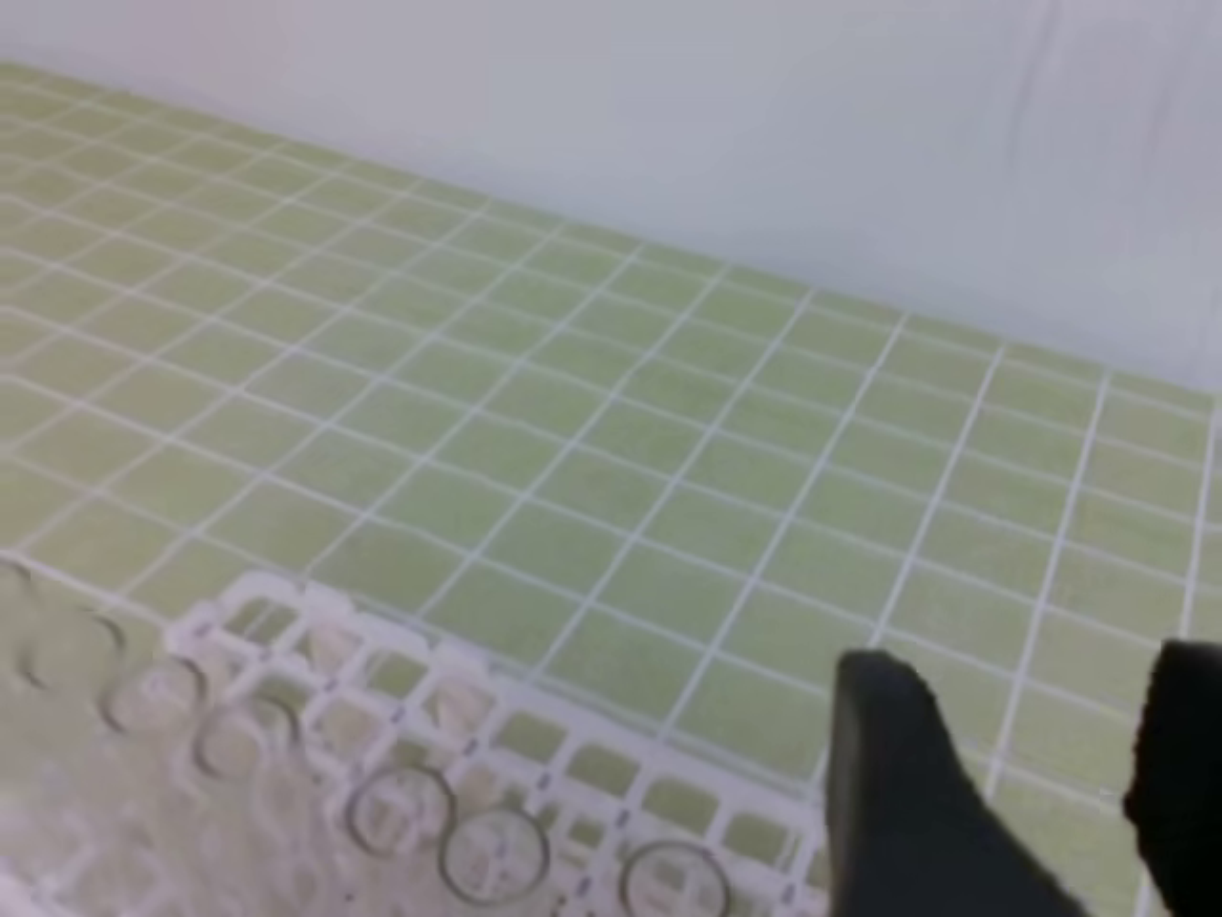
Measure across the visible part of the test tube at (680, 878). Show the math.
Physical size ≈ 3.0 cm
Edges: (621, 878), (726, 878)
Size in pixels = 726 − 621 = 105 px
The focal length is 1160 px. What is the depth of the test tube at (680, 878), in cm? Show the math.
Depth = focal length × physical size ÷ size in pixels = 1160 × 3.0 ÷ 105 = 33.1 cm
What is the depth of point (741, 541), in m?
0.443
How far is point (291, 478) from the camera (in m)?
0.456
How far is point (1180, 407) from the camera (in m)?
0.536
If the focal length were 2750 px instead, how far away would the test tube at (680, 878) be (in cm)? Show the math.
Depth = focal length × physical size ÷ size in pixels = 2750 × 3.0 ÷ 105 = 78.6 cm
